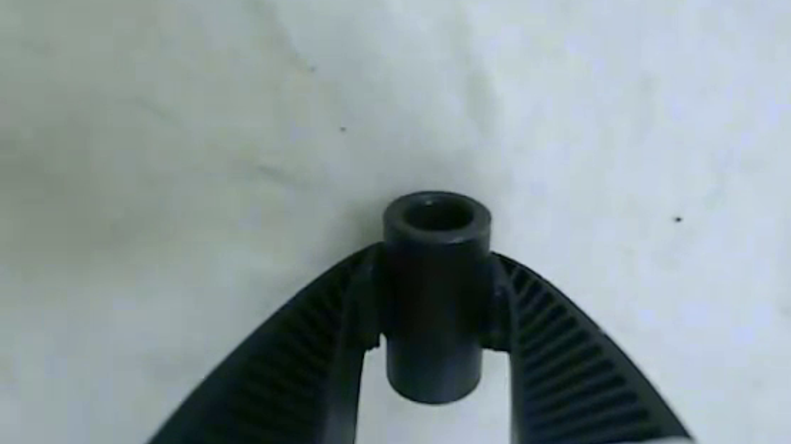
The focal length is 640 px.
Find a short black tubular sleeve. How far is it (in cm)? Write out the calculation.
Location: (437, 339)
Endpoints: (423, 402), (447, 192)
Apparent size = sqrt((447 - 423)^2 + (402 - 192)^2) = 211 px
True size ≈ 4.1 cm
Depth = focal length * true size / apparent size = 640 * 4.1 / 211 = 12.4 cm
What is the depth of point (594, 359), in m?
0.100
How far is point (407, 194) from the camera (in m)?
0.124
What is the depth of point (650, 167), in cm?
12.7
